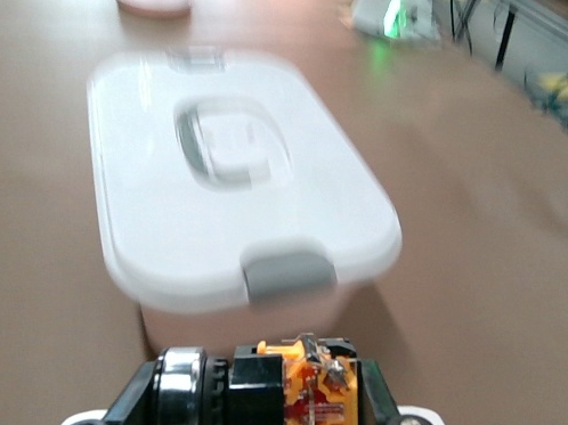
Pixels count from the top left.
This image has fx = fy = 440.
Prompt: I'd like the distance from the camera to the surface at (73, 384).
a) 38.1 centimetres b) 15.4 centimetres c) 60.0 centimetres d) 24.2 centimetres
Response: a) 38.1 centimetres

Prompt: So how much further back is the surface at (491, 357) than the surface at (295, 176), then?
a) 3.8 centimetres b) 8.3 centimetres c) 18.1 centimetres d) 1.7 centimetres
Response: b) 8.3 centimetres

Prompt: How far does the camera sit from the surface at (468, 403)?
a) 42.3 centimetres b) 88.7 centimetres
Response: a) 42.3 centimetres

